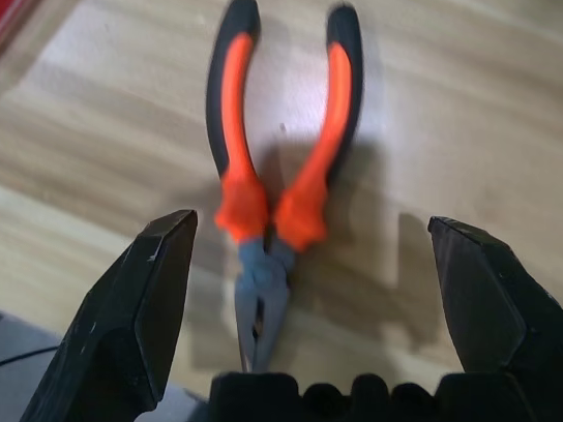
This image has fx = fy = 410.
Q1. what is distance of the orange-and-black-handled pliers at (261,267) to the camera
No need to be exact. Tell me briefly.
A1. I'd estimate 16cm.

Q2. Given point (483,92) and point (62,367), return the one closer to the camera. Tell me briefly.
A2. Closer: point (62,367)

Q3. Depth to point (104,208), please. No need to be exact. Tell me briefly.
A3. Somewhere near 17cm.

Q4. What distance separates point (500,390) from the camera? No need to be exact. Tell me briefly.
A4. Close to 6cm.

Q5. Depth check: which is nearer the camera, point (94,377) or point (315,82)? Tell me briefly.
A5. It's point (94,377).

Q6. What's the distance from my viewpoint to point (242,185)? No need to be exact. Tell me briefly.
A6. Roughly 16cm.

Q7. How far is the orange-and-black-handled pliers at (261,267) located from point (483,92)? No need to be exact. Tell me briefly.
A7. Straight line: 11cm.

